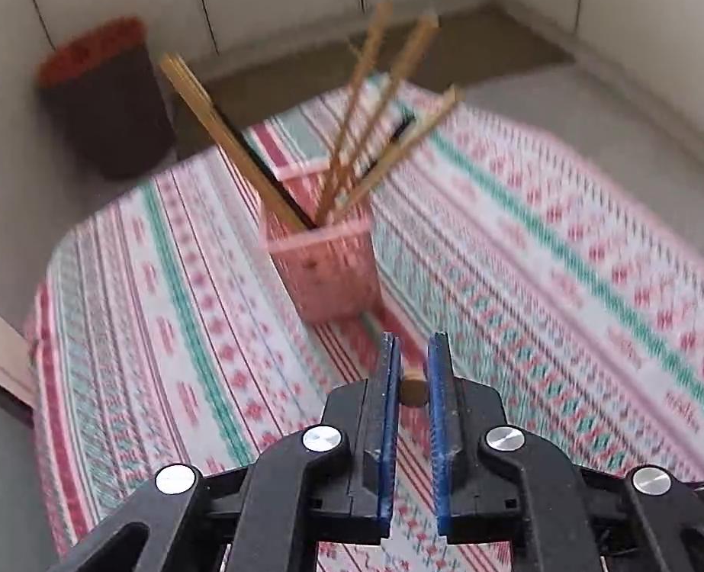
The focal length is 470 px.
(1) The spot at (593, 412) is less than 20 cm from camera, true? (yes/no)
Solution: no
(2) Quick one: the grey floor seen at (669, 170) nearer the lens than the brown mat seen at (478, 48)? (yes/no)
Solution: yes
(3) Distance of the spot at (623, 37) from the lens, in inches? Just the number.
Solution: 30.3
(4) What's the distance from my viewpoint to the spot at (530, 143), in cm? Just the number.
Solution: 47.3
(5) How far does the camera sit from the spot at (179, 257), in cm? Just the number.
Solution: 44.2
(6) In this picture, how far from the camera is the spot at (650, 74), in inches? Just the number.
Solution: 29.5
